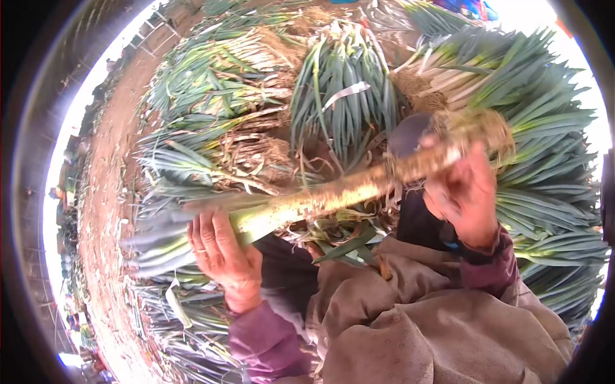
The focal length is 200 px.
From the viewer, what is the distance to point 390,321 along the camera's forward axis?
221mm

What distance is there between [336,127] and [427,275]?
694mm

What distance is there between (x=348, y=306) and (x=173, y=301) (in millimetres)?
820

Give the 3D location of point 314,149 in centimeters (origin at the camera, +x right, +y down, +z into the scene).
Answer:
(-0.8, -20.7, 82.9)

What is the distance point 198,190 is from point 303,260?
64.9 centimetres

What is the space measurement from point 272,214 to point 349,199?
0.08m

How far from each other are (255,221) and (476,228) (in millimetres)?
256

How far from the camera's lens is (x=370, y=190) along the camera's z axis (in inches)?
7.00

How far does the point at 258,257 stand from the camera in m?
0.24

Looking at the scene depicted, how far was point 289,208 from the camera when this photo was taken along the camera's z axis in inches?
7.70

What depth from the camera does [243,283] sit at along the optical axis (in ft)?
0.72

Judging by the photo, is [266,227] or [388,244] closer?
[266,227]

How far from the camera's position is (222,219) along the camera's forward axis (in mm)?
205

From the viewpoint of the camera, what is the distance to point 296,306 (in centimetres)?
37.8

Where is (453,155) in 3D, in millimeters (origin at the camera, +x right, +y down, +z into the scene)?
(132, -41, 154)

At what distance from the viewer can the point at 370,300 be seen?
0.981 ft

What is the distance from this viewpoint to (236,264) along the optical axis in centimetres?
20.3

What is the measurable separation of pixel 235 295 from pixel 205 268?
62mm

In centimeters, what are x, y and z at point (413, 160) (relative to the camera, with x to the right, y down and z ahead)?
(8.9, -3.5, 16.4)
